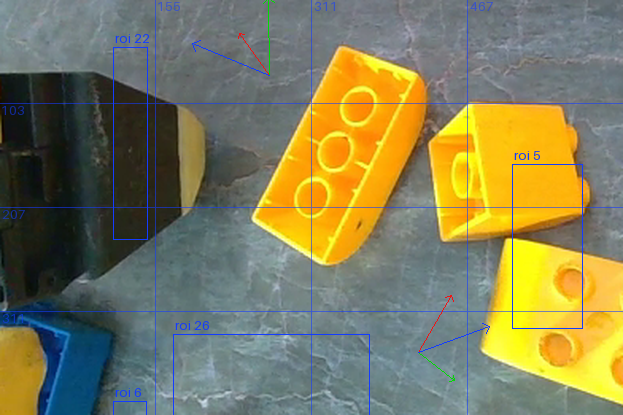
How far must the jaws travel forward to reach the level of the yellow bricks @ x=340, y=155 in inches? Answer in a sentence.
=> The forward offset of the yellow bricks @ x=340, y=155 from the gripper's fingertips along the approach axis is 4.2 inches.
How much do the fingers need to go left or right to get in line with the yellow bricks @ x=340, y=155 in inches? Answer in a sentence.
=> The sideways correction needed to align the end effector with the yellow bricks @ x=340, y=155 is 0.2 inches to the left.
